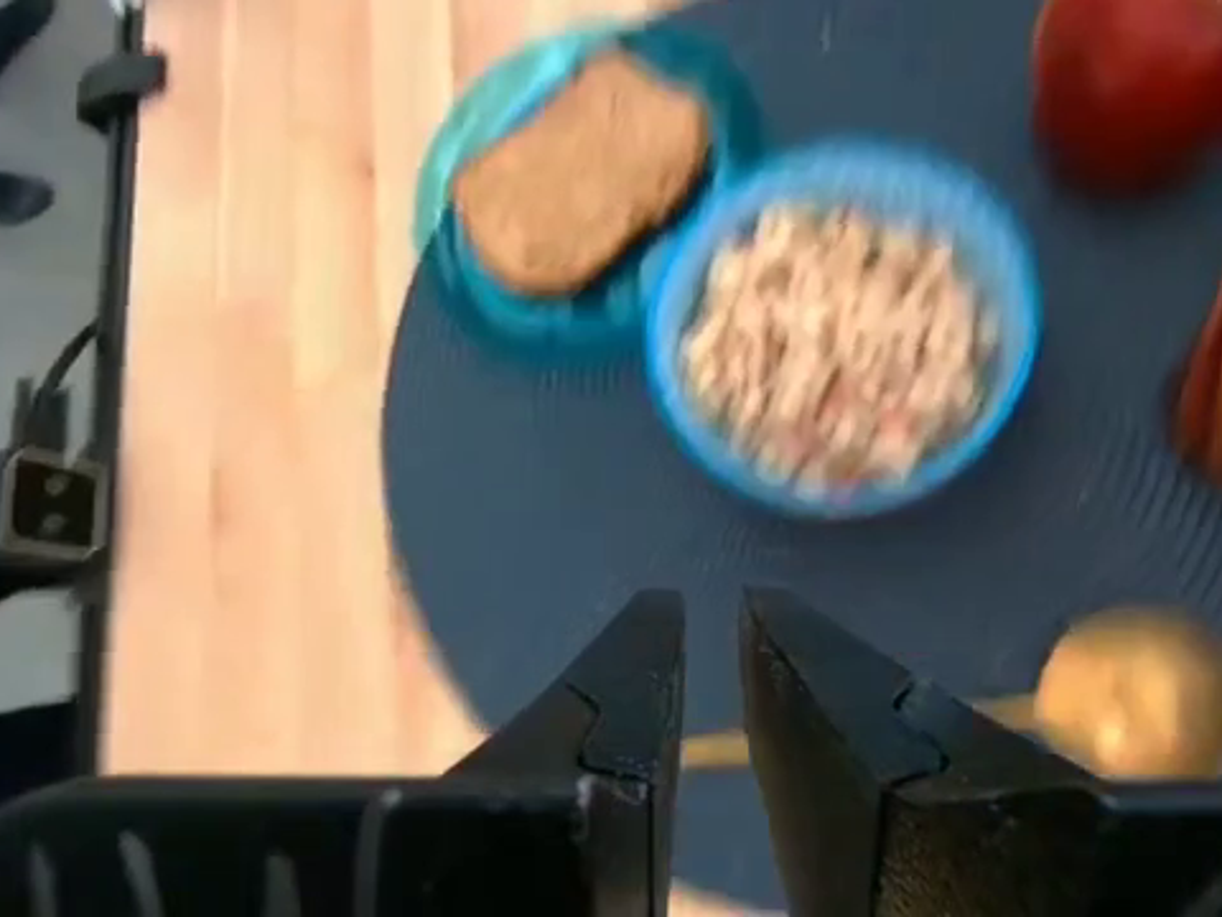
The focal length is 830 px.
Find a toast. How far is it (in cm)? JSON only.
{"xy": [581, 182], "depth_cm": 35.7}
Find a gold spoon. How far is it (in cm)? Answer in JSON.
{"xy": [1136, 709], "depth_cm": 25.2}
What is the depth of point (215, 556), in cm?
37.6
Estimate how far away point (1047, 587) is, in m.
0.278
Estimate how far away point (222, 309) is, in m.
0.413
